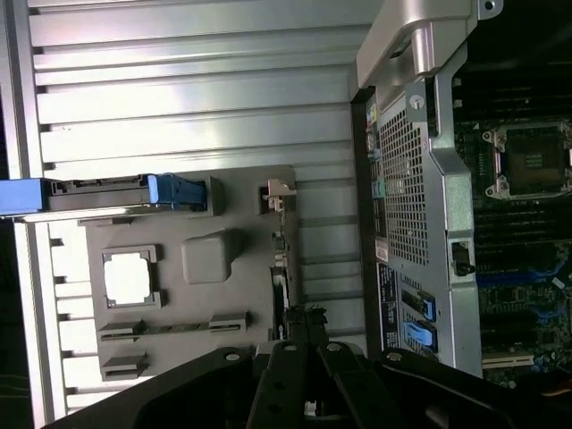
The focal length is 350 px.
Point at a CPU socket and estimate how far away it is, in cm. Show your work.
Pixel: (531, 154)
Edge pixels: (526, 124), (531, 199)
Apparent size = √((531 − 526)² + (199 − 124)²) = 75 px
Actual size ≈ 7.5 cm
Distance from the camera = focal length × actual size / apparent size = 350 × 7.5 / 75 = 35.0 cm
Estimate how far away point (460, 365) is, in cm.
20.6
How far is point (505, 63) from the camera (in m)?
0.343
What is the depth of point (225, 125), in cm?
36.8
